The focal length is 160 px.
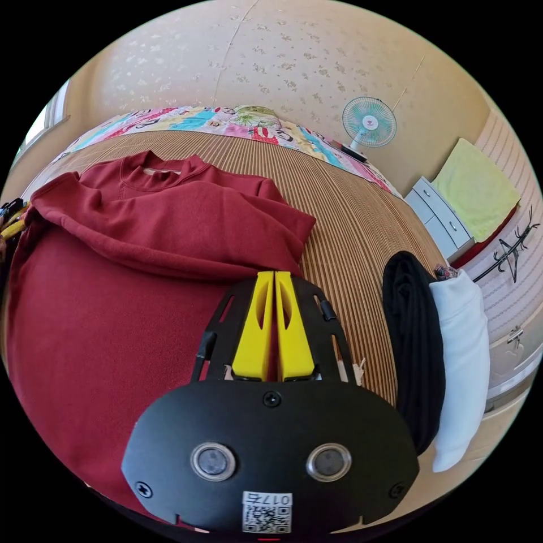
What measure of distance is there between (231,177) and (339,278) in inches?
13.36

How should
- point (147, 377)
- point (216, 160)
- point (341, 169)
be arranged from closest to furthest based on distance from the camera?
point (147, 377) → point (216, 160) → point (341, 169)

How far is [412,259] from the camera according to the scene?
26.3 cm

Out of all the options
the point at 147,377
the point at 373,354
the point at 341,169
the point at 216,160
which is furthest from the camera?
the point at 341,169

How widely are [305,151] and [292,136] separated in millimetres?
346

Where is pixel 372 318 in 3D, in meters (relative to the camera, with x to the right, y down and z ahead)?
(0.209, 0.082, 0.278)

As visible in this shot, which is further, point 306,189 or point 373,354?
point 306,189

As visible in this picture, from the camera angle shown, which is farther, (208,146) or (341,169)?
(341,169)

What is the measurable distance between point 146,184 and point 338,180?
0.726m

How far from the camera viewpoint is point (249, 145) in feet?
1.797

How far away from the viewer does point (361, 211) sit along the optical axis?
1.636ft

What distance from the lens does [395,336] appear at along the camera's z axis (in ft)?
0.858

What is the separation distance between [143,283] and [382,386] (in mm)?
438

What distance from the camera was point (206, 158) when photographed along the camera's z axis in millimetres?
403

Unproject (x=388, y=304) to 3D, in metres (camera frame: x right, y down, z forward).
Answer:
(0.266, 0.060, 0.295)

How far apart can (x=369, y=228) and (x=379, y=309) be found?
0.298m

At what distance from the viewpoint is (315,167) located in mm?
602

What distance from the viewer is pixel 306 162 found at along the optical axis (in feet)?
1.982

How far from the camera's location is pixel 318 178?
20.99 inches

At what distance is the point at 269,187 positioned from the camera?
0.316 metres

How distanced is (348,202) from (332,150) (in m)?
0.941

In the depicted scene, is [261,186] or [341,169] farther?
[341,169]

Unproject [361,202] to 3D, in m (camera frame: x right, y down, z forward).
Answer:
(0.377, -0.310, 0.545)
